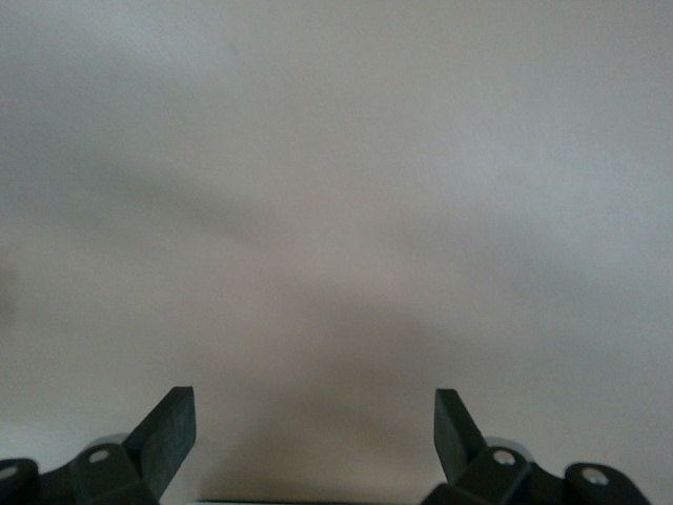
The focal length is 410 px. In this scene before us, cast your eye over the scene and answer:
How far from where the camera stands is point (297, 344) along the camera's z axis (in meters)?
0.40

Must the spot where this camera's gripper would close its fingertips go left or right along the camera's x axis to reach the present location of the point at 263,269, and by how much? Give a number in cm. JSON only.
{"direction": "left", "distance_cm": 5.9}

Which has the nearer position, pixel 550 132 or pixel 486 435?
pixel 550 132

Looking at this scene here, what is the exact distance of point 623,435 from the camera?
442 millimetres

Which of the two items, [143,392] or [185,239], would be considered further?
[143,392]

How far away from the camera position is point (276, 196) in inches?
13.89

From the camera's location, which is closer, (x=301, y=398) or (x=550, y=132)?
(x=550, y=132)

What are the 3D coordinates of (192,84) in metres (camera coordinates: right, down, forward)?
(-0.117, -0.138, 0.324)

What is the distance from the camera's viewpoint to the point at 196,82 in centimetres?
32.4

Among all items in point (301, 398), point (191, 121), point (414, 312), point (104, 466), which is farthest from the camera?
point (301, 398)

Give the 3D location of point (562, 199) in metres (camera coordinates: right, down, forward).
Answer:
(0.198, -0.051, 0.361)

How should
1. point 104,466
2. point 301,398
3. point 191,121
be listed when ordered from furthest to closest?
point 301,398 → point 191,121 → point 104,466

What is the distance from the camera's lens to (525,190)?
0.36 meters

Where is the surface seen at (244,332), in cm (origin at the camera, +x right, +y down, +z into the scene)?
(-9.2, 7.3, 39.1)

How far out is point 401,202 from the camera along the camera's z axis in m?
0.36

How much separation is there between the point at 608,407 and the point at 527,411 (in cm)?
8.8

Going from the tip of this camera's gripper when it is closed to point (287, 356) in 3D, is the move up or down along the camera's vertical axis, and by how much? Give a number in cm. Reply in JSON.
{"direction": "down", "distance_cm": 3.5}

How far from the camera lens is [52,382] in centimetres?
40.1

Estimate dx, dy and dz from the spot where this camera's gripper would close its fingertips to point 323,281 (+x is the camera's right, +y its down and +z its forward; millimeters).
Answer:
(-5, -40, 213)

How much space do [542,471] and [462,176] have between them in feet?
0.93

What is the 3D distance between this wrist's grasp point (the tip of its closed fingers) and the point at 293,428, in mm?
290

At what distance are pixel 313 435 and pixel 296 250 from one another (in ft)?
0.67

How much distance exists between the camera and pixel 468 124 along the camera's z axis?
33.9cm

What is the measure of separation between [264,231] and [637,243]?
1.129ft

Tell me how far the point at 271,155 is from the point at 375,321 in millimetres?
180

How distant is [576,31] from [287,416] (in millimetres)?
433

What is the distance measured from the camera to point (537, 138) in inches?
13.56
